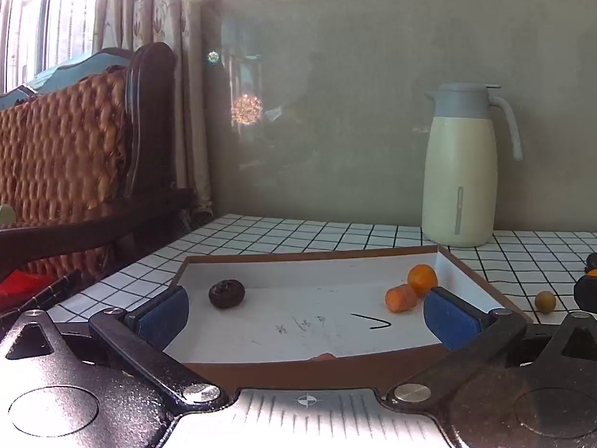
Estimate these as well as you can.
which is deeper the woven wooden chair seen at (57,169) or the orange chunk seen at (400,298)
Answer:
woven wooden chair
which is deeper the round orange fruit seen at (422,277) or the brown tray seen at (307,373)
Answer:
round orange fruit
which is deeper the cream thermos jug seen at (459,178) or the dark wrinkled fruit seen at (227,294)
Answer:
cream thermos jug
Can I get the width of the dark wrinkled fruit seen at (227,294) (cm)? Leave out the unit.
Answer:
4.2
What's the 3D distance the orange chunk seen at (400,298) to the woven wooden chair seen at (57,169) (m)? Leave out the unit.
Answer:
0.804
